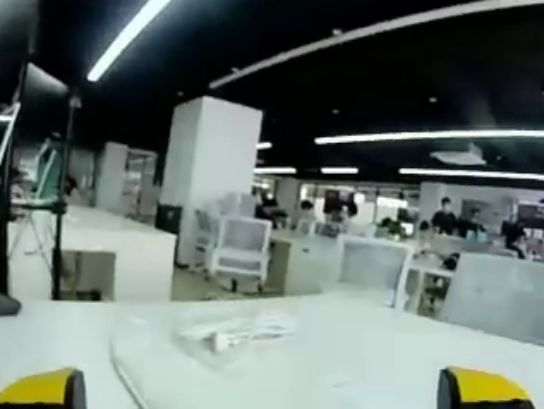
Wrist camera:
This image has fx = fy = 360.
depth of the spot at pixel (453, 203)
417.7cm
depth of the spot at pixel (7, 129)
67.8cm
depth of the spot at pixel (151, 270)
223.0cm
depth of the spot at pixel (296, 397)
42.8cm
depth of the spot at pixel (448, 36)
265.5cm
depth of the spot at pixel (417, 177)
438.5cm
